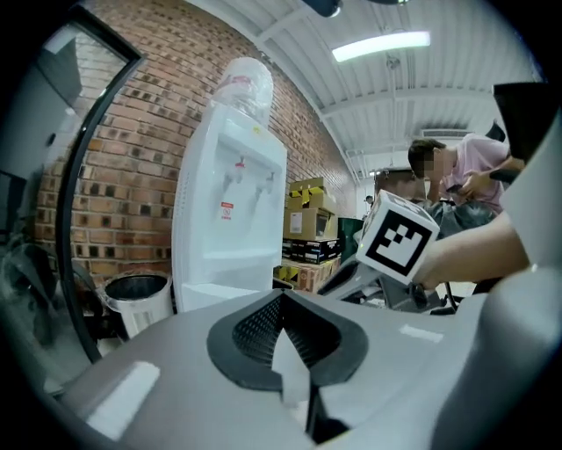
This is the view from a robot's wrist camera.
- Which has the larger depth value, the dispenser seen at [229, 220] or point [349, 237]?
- The farther one is point [349, 237].
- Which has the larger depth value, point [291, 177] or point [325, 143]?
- The farther one is point [325, 143].
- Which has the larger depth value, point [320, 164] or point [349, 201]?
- The farther one is point [349, 201].
